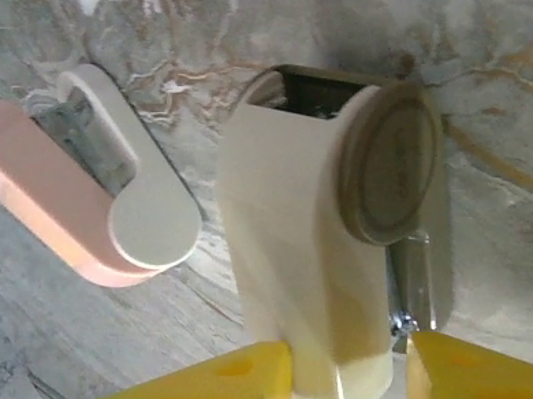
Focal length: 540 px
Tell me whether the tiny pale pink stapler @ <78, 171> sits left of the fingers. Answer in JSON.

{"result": true}

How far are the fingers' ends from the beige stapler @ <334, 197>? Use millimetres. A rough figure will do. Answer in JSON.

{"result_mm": 36}

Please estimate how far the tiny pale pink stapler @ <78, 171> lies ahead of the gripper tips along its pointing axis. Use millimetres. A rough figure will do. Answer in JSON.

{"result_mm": 59}

